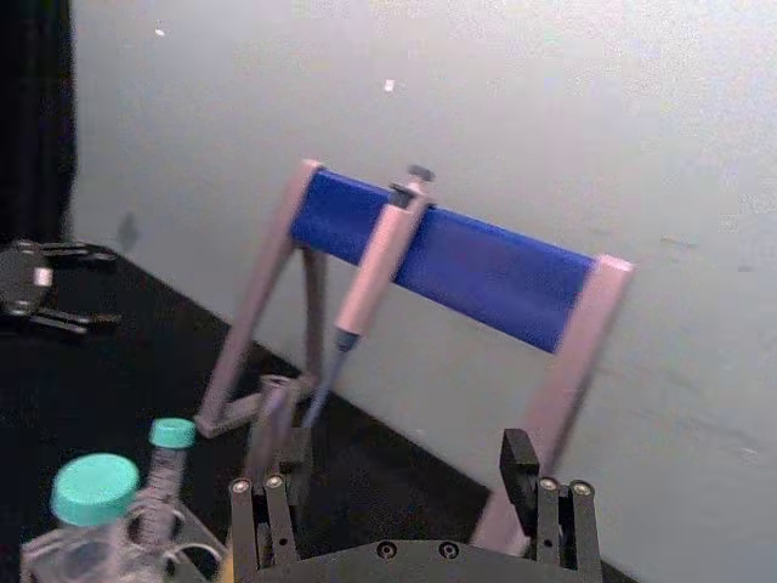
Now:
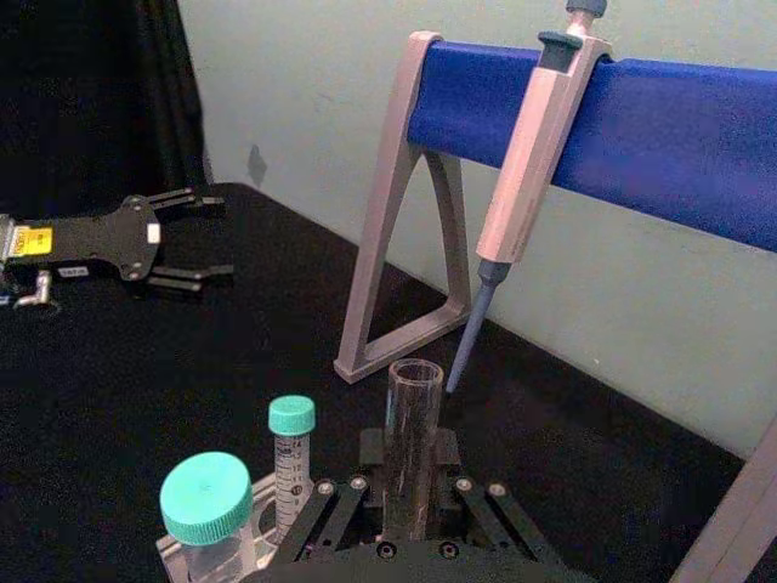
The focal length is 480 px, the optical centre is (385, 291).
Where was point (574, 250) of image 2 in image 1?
[409, 339]
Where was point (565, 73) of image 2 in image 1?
[406, 211]
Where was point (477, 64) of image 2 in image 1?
[350, 192]
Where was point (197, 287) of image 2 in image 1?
[82, 330]
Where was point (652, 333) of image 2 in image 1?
[460, 408]
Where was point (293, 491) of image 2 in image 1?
[165, 500]
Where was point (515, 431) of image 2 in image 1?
[351, 484]
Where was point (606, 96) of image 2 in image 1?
[431, 230]
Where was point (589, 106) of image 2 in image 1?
[421, 234]
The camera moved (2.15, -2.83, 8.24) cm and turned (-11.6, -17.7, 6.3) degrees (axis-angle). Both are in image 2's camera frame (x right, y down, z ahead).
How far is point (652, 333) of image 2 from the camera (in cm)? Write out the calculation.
Same point in image 1: (460, 408)
Lens distortion: small
Without the rotation = (460, 408) rotated by (11.6, 17.7, -6.3) degrees = (629, 297)
Shift in y = 297 − 333 = -36 px
Pixels from centre = 297 − 291 = 6 px
Depth = (focal length × move down − pixels from centre × move ahead) ÷ shift = (480 × (-2.83) − 6 × 8.24) ÷ (-36) = (-1358.4 − 49.44) ÷ (-36) = -1407.84 ÷ (-36) = 39.1 cm
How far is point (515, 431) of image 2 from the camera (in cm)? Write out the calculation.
Same point in image 1: (351, 484)
Lens distortion: small
Without the rotation = (351, 484) rotated by (11.6, 17.7, -6.3) degrees = (515, 376)
Shift in y = 376 − 431 = -55 px
Pixels from centre = 376 − 291 = 85 px
Depth = (focal length × move down − pixels from centre × move ahead) ÷ shift = (480 × (-2.83) − 85 × 8.24) ÷ (-55) = (-1358.4 − 700.4) ÷ (-55) = -2058.8 ÷ (-55) = 37.4 cm
